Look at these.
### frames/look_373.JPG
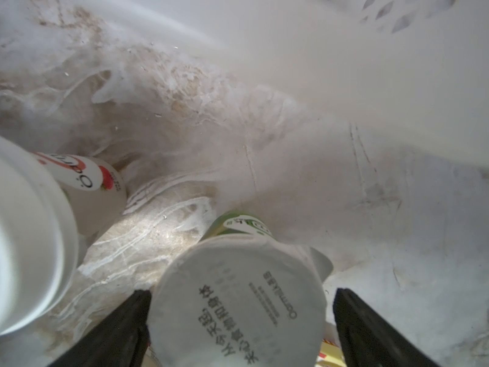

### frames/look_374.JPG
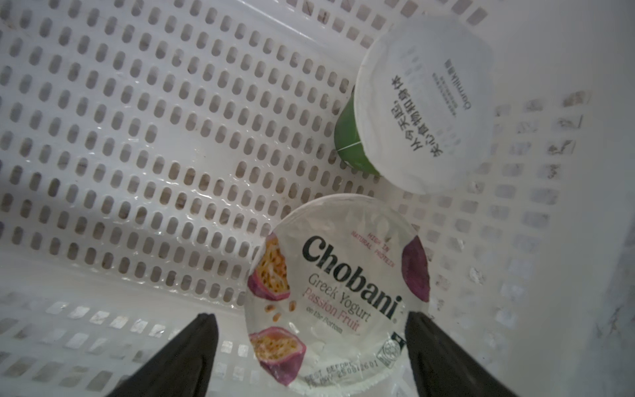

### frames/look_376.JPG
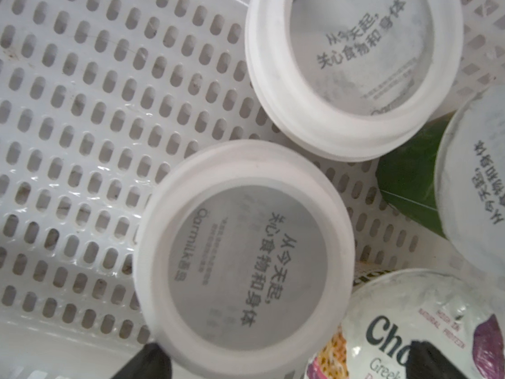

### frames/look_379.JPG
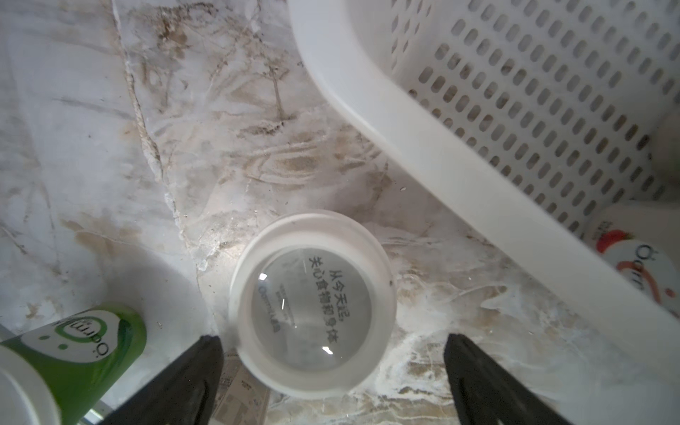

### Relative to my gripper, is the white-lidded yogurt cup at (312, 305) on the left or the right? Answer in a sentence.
Relative to the end effector, the white-lidded yogurt cup at (312, 305) falls on the left.

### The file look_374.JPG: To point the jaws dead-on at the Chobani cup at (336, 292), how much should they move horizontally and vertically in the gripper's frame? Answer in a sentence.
The lateral and vertical move bringing the gripper in line with the Chobani cup at (336, 292) is 1 centimeter right and 0 centimeters up.

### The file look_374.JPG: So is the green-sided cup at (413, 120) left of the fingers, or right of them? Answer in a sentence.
Relative to my fingers, the green-sided cup at (413, 120) is on my right.

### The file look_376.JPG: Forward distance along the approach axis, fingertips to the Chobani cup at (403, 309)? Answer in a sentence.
The forward distance from the fingertips along the approach axis to the Chobani cup at (403, 309) is 3 centimeters.

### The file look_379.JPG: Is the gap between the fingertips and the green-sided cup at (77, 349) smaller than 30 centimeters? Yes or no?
yes

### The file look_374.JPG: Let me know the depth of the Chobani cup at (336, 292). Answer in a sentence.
The Chobani cup at (336, 292) is at a depth of 11 centimeters.

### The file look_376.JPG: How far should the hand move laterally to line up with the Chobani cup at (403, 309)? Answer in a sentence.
The arm's lateral step to align the jaws with the Chobani cup at (403, 309) is 5 centimeters right.

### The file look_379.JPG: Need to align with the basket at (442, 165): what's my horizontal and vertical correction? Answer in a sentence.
In the wrist camera view, aligning the jaws with the basket at (442, 165) takes a move of 3 centimeters right and 7 centimeters up.

